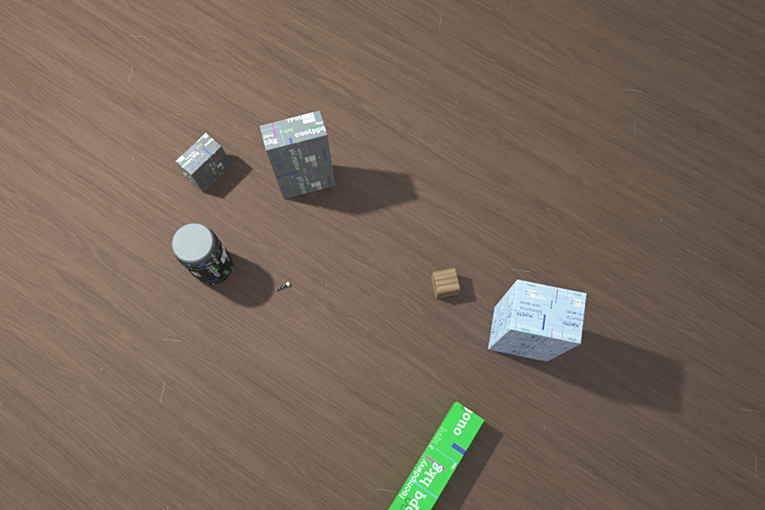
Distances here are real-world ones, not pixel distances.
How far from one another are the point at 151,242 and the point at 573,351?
2.223 feet

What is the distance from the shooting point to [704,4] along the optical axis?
1148 millimetres

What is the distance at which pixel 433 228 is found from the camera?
101.5 cm

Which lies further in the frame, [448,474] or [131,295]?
[131,295]

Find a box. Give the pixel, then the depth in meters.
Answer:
[299, 154], 0.898 meters

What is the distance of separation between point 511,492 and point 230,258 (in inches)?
21.16

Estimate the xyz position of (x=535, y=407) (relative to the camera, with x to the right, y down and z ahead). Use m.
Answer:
(0.225, 0.225, 0.933)

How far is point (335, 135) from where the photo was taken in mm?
1062

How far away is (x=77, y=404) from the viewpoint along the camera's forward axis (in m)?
0.93

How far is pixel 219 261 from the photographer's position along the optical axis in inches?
36.09

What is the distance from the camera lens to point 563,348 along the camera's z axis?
0.84 metres

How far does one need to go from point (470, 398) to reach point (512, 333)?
165 millimetres

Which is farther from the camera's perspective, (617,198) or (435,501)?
(617,198)

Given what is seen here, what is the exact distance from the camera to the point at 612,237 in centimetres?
101.3

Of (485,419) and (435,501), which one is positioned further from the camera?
(485,419)

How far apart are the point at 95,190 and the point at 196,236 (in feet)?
0.88

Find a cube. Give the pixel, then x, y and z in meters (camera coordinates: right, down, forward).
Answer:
(445, 283), at (0.095, 0.043, 0.952)

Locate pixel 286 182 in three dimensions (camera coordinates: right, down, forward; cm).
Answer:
(-14.7, -11.2, 97.1)

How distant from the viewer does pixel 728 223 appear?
40.24 inches
